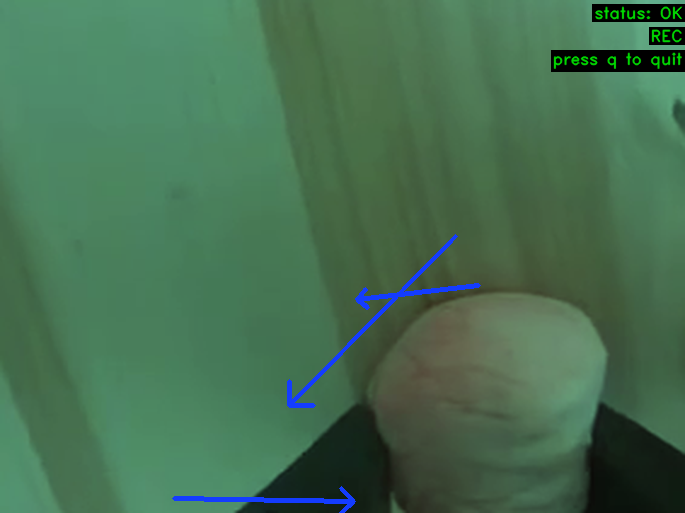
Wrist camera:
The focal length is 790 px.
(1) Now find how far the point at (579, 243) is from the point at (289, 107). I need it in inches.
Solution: 1.6
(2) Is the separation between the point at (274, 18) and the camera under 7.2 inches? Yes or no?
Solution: Yes
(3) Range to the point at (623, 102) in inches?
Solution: 3.7
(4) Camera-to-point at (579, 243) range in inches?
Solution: 3.9
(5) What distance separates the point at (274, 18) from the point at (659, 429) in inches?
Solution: 2.9
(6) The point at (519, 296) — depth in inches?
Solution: 3.8
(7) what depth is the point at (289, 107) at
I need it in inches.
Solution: 3.7
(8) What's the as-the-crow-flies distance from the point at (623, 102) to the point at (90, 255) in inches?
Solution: 2.6
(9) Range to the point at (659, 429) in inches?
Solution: 4.2
